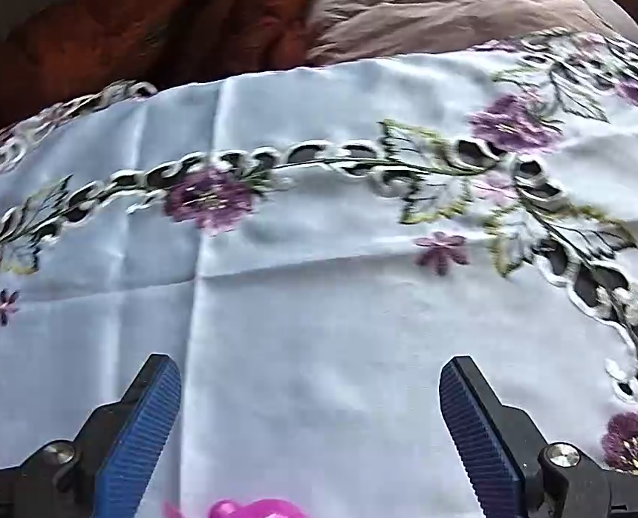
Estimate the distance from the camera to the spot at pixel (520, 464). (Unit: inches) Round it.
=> 3
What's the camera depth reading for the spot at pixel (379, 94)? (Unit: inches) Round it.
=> 13
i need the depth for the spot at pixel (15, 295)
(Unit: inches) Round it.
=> 10
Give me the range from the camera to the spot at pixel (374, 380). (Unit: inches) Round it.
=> 8
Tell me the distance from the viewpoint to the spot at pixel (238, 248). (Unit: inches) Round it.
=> 10
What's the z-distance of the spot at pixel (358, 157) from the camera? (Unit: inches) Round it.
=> 11
